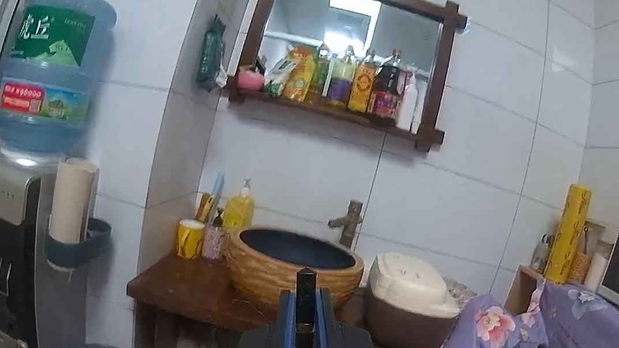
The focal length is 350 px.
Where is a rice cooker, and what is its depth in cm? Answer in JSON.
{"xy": [411, 310], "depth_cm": 74.8}
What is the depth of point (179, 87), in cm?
83.7
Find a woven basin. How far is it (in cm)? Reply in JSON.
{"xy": [264, 260], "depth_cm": 81.7}
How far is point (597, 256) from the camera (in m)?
0.90
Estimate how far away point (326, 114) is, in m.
1.10
